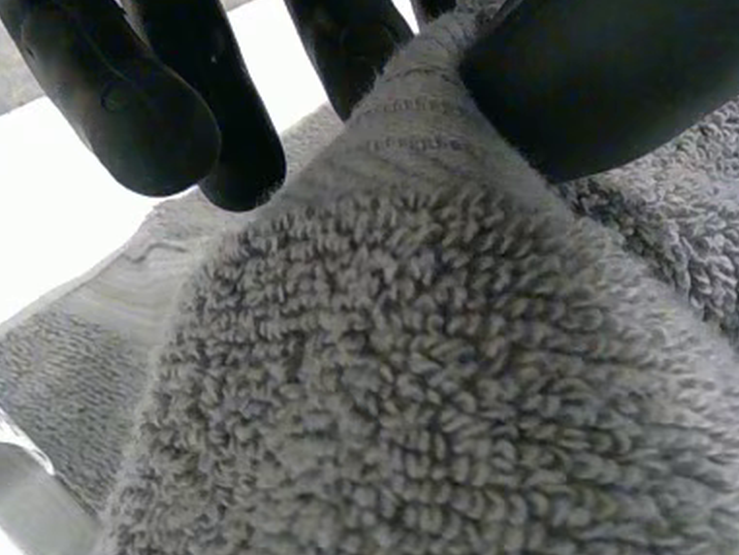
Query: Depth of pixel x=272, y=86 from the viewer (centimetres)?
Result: around 48.4 centimeters
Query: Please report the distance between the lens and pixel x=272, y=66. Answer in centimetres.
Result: around 50.9 centimeters
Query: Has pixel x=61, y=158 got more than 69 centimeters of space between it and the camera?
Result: no
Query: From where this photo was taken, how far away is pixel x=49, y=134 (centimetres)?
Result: around 52.9 centimeters
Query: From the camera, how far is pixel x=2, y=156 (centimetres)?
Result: around 52.5 centimeters
